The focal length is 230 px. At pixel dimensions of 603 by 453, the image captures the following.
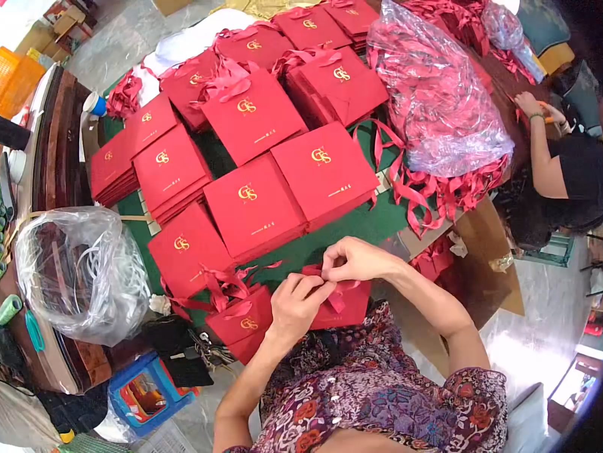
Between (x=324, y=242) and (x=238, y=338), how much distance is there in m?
0.260

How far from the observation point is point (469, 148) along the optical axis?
33.5 centimetres

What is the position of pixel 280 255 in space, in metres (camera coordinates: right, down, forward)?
(-0.041, 0.058, 0.461)

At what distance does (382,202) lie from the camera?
455 mm

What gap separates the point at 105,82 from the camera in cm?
116.2

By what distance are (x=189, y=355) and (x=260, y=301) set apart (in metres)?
0.219

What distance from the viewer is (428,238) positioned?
443mm

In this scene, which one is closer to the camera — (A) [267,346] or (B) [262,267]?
(A) [267,346]

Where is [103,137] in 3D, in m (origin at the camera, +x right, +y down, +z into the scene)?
(-0.628, -0.294, 0.505)

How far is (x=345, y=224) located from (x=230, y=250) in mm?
228

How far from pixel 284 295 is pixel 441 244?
69.9 centimetres

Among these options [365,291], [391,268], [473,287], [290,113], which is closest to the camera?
[391,268]

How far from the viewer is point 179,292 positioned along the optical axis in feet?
1.208

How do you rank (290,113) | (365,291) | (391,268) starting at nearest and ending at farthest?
(391,268)
(290,113)
(365,291)

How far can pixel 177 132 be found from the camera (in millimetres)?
400

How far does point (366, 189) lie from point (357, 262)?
0.415ft

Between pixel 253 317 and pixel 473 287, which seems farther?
pixel 473 287

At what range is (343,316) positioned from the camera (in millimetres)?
434

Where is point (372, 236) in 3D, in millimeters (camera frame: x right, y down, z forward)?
(143, 20, 453)

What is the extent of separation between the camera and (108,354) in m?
0.317

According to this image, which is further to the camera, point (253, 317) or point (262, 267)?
point (262, 267)

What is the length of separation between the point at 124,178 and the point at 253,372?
1.605 feet

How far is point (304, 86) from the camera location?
0.384 meters
